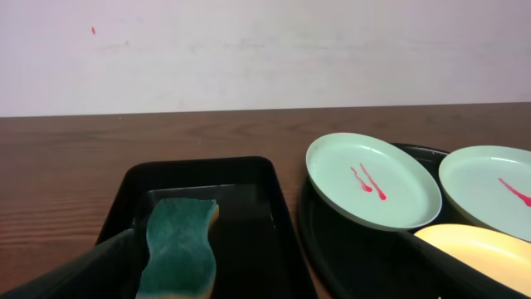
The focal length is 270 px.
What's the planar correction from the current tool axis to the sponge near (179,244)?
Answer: Left: 0.085 m, then down: 0.125 m.
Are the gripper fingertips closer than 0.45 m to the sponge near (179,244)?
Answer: Yep.
